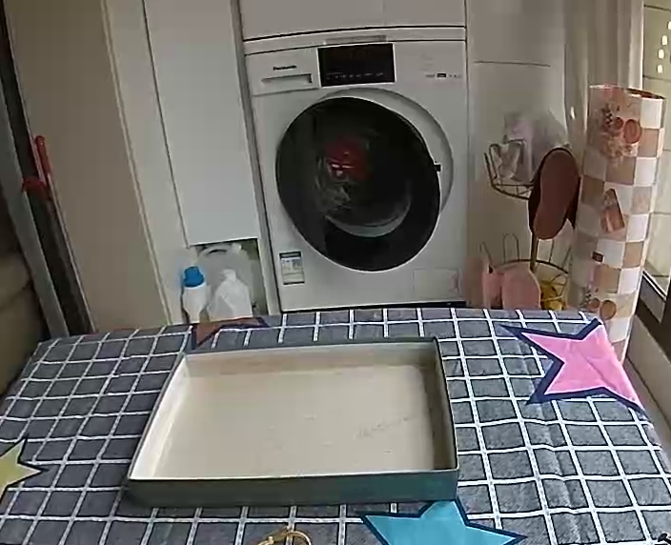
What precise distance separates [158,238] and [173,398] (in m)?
0.993

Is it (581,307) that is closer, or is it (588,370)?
(588,370)

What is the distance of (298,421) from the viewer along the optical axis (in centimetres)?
56.7

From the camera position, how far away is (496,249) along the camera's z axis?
174.2 cm

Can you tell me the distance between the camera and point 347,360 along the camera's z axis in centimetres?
64.5

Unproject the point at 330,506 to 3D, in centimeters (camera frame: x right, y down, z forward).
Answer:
(-0.5, 19.6, 46.5)

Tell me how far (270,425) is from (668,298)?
1.197 m

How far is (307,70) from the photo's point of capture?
1.539 metres

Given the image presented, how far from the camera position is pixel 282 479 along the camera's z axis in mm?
454

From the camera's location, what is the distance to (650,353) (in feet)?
4.680

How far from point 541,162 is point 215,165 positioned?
0.895 meters

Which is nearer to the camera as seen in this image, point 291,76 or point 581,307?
point 581,307

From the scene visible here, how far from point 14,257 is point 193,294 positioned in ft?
1.779

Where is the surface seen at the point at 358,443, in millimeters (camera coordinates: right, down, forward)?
(22, 158, 529)

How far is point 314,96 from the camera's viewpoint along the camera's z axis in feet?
5.135

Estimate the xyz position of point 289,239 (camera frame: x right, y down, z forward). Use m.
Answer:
(-0.137, -0.101, 1.762)

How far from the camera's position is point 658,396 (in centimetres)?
136.5

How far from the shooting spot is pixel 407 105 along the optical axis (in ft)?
5.140

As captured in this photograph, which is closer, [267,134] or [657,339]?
[657,339]

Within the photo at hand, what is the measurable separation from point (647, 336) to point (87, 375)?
1.388 m

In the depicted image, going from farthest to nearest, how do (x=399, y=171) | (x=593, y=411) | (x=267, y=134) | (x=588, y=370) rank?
(x=267, y=134)
(x=399, y=171)
(x=588, y=370)
(x=593, y=411)

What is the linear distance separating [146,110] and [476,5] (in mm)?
920

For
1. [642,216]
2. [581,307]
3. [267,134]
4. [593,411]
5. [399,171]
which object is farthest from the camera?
[267,134]
